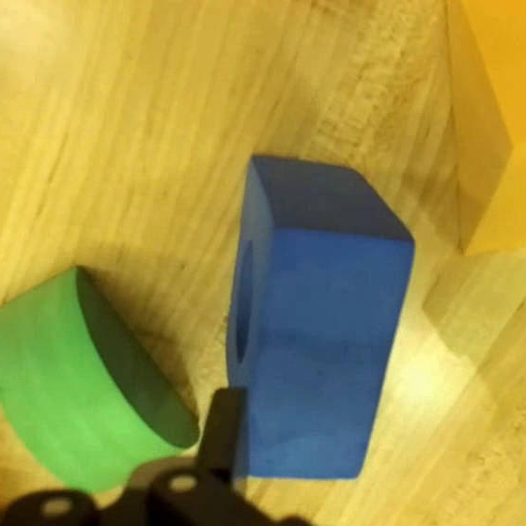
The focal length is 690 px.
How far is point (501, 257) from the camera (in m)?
0.260
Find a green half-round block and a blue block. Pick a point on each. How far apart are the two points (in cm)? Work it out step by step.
Green half-round block: at (100, 416), depth: about 21.9 cm
Blue block: at (325, 252), depth: about 16.6 cm
Offset in the image plane: about 8.4 cm
Depth offset = 21.9 - 16.6 = 5.3 cm
Total distance = sqrt(offset in the image plane^2 + depth offset^2) = sqrt(8.4^2 + 5.3^2) = 9.9 cm
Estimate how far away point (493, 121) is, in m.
0.199
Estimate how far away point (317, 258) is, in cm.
16.6
